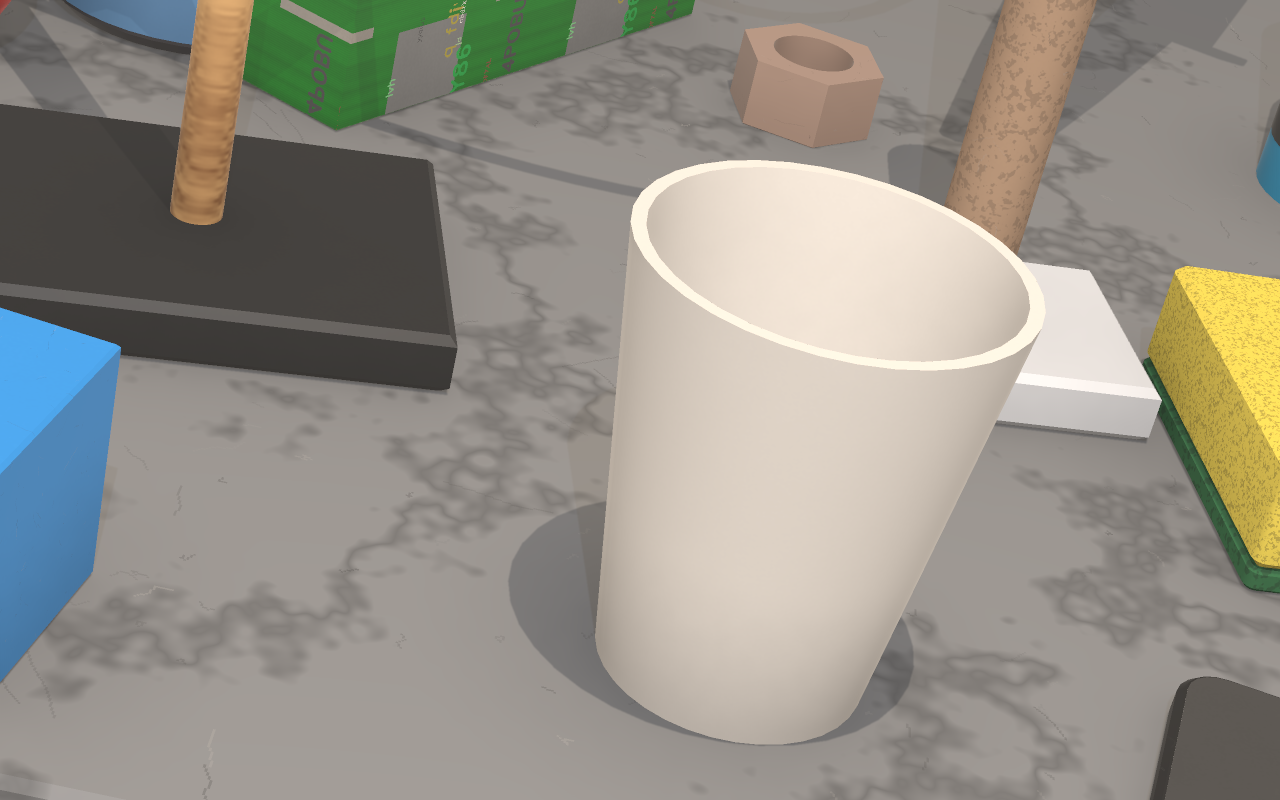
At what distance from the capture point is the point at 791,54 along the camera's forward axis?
805 millimetres

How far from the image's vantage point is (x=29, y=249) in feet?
2.00

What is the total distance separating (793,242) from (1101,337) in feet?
0.54

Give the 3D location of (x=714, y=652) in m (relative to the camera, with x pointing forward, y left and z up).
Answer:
(0.517, -0.014, -0.049)

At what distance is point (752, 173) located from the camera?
0.54 meters

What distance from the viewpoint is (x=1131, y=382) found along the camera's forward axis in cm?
66.5

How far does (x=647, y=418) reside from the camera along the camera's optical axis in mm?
502

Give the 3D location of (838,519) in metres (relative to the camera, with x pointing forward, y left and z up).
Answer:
(0.495, -0.037, -0.022)

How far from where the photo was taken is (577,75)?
0.79 m

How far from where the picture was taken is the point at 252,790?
487mm

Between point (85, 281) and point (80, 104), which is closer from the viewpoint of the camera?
point (85, 281)

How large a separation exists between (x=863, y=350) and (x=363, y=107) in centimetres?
23.0

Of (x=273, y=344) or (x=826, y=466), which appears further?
(x=273, y=344)

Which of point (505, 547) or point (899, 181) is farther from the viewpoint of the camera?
point (899, 181)

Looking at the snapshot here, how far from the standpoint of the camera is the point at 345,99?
0.72 metres

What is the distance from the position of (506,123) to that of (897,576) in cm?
28.0

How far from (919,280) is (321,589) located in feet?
0.45
